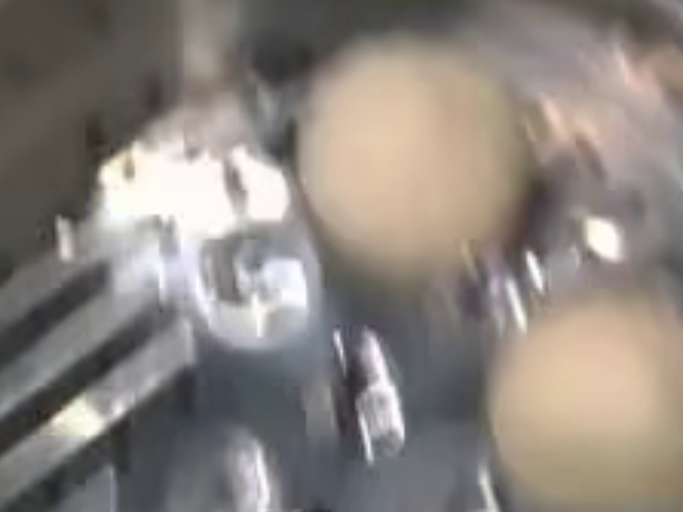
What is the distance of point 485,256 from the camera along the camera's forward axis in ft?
1.093

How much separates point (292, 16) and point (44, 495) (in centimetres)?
17.7

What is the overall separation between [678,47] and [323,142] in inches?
4.57

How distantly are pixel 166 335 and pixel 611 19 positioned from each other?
175 mm

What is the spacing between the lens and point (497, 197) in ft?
1.067

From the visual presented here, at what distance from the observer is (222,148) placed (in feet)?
1.166

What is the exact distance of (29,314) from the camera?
33.7 centimetres

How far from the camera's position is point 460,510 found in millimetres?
310

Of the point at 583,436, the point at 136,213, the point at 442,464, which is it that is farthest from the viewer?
the point at 136,213

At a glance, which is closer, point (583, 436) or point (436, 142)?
point (583, 436)

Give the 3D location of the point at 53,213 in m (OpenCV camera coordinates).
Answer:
(-0.093, -0.014, 0.349)

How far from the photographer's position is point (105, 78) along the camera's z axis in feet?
1.189

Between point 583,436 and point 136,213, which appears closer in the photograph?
point 583,436

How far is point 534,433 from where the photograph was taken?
0.281 m

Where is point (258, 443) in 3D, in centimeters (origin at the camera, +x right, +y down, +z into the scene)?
(-2.4, 5.8, 32.0)

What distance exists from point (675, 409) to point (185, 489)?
0.149 m

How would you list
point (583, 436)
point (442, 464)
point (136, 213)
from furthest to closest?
point (136, 213) → point (442, 464) → point (583, 436)

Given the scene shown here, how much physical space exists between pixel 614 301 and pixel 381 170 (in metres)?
0.083

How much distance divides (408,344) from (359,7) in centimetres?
12.0

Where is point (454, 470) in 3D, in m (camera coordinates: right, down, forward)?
(0.036, 0.067, 0.314)

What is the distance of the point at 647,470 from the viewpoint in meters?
0.270

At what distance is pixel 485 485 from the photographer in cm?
31.2

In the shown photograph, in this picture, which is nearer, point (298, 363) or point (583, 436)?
point (583, 436)
